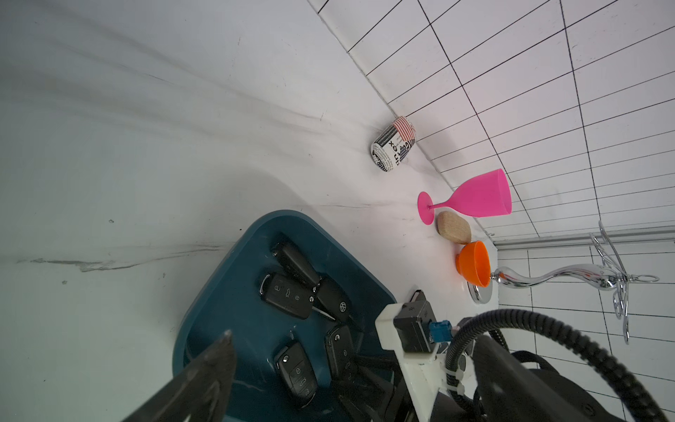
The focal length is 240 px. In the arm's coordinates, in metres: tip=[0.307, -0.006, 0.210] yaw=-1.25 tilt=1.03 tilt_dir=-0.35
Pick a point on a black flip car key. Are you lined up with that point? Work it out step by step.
Black flip car key: at (287, 254)
Going straight down, the gripper lands at: (204, 310)
Offset right in the image ≈ 0.065 m
Offset up in the image ≈ 0.051 m
Image right, in the arm's axes = (cos(yaw), sin(yaw)) = (cos(-1.25), sin(-1.25)) = (0.315, -0.949)
Image up, in the arm's axes = (-sin(yaw), cos(yaw)) = (0.949, 0.315)
Move = offset right × image right + offset up × image up = 0.065 × (0.315, -0.949) + 0.051 × (0.949, 0.315) = (0.069, -0.046) m
Goal = tip + move = (0.307, -0.006) + (0.069, -0.046) = (0.376, -0.052) m
Distance to move = √(0.069² + (-0.046)²) = 0.083 m
Lined up (within 0.02 m)? 0.083 ≥ 0.02, so no
